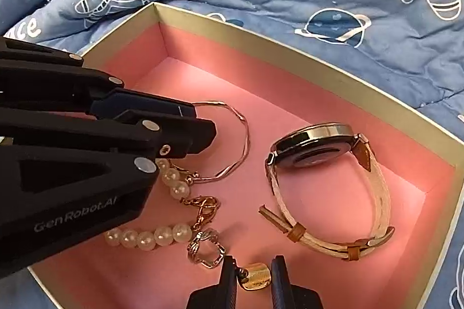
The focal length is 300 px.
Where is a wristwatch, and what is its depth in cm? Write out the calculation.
Position in the image: (311, 145)
Opposite edges: (295, 131), (348, 260)
Size in pixels = sqrt((348 - 295)**2 + (260 - 131)**2) = 139 px
Real size ~ 6.0 cm
Depth = focal length * real size / size in pixels = 300 * 6.0 / 139 = 12.9 cm
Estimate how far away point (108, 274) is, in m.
0.137
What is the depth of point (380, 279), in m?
0.132
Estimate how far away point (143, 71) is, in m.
0.186
